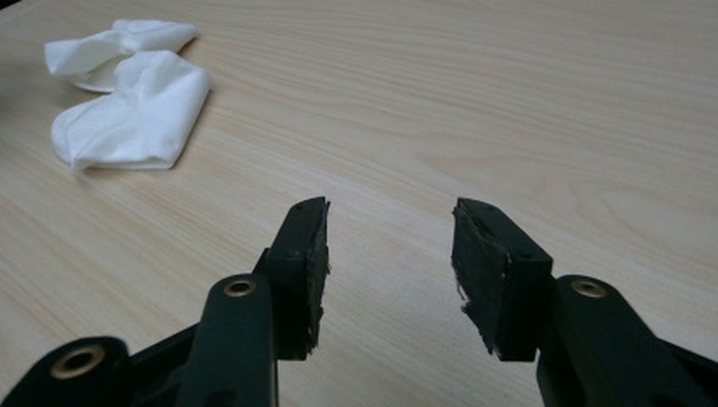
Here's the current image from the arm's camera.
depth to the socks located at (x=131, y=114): 23.1 centimetres
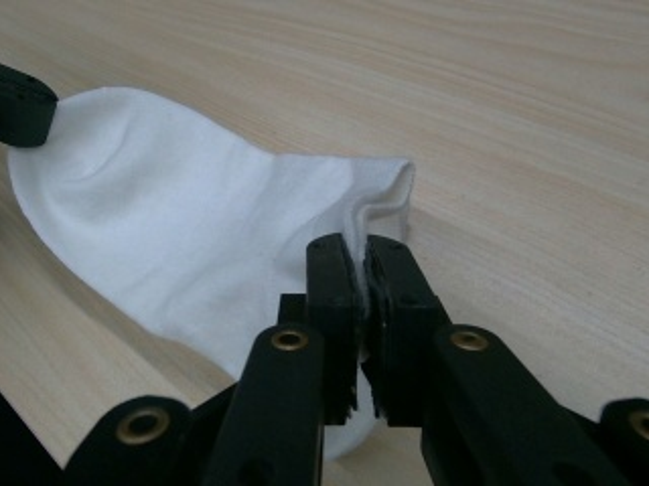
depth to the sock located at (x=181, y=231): 16.5 centimetres
